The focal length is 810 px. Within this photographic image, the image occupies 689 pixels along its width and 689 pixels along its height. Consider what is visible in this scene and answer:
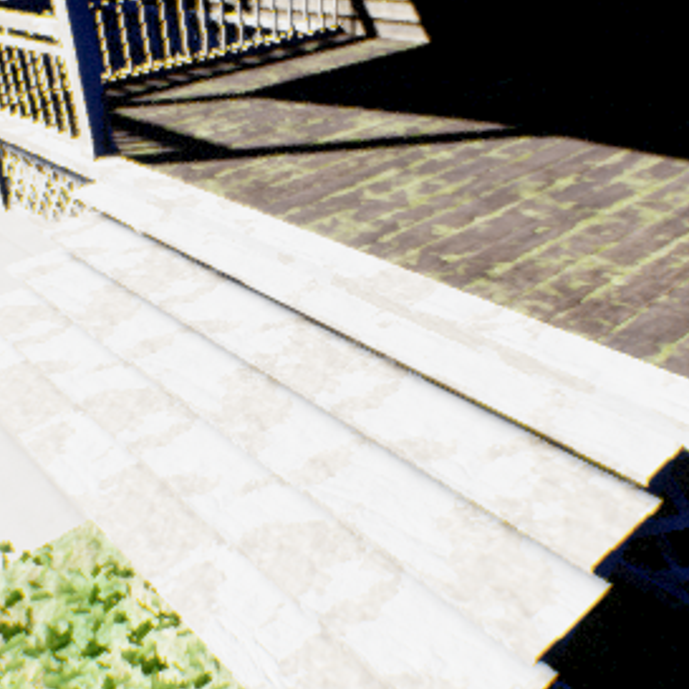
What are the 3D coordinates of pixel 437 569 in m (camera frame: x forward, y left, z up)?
(3.12, -0.34, -0.83)

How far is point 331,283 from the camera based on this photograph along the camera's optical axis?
13.9 feet

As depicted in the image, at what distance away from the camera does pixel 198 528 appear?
391cm

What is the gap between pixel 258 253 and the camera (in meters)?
4.66

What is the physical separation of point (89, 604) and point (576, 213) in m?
3.45

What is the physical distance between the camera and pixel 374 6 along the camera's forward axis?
10.0m

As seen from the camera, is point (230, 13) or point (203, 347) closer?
point (203, 347)

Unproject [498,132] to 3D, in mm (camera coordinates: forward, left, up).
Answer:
(6379, -1202, 1695)

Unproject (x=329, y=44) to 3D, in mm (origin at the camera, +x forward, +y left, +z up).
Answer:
(10014, 209, 3836)

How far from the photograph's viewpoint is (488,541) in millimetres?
3228

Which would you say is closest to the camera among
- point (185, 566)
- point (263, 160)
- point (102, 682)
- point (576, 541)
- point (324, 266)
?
point (576, 541)

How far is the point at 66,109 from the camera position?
6346 mm

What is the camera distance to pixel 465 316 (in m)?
3.73

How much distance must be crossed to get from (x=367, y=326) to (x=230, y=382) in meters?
0.85

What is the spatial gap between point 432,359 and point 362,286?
0.66 meters

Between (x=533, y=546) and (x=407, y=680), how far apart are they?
2.27 ft

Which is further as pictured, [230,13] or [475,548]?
[230,13]

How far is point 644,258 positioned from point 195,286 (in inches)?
98.8

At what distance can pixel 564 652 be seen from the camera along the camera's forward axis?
3.49 m

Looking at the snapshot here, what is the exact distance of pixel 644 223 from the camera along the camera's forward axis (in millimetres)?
4723

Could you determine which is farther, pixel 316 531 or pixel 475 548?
pixel 316 531

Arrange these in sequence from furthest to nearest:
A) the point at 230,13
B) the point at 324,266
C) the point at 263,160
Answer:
the point at 230,13 > the point at 263,160 > the point at 324,266

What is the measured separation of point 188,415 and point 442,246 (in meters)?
1.71
